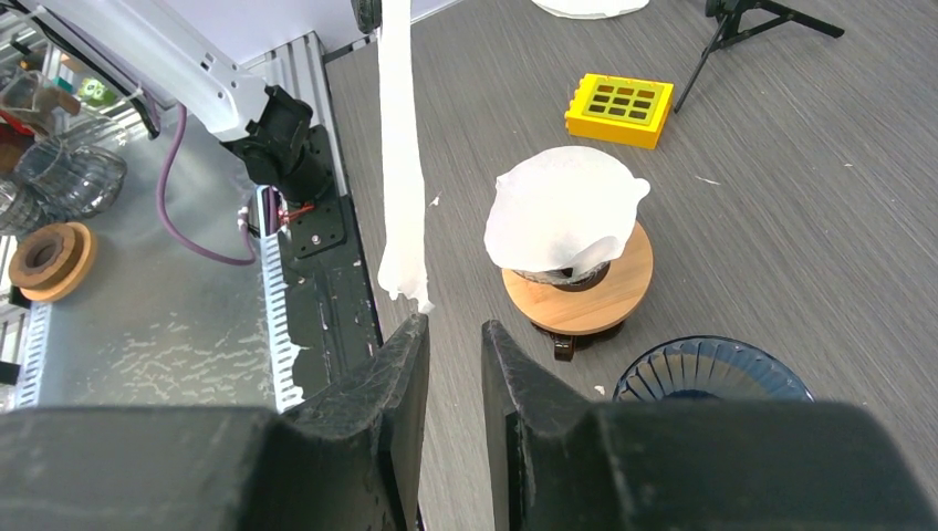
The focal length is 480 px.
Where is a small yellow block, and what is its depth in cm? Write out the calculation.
Position in the image: (619, 105)
Opposite edges: (572, 100), (666, 117)
Apparent size = √((666 - 572)² + (117 - 100)²) = 96 px
Actual size ≈ 10.1 cm
Distance from the camera = focal length × actual size / apparent size = 480 × 10.1 / 96 = 50.5 cm
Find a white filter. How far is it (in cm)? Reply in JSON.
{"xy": [564, 205], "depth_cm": 32.8}
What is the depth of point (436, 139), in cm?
60.5
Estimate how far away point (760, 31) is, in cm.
51.6
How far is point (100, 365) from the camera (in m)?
0.604
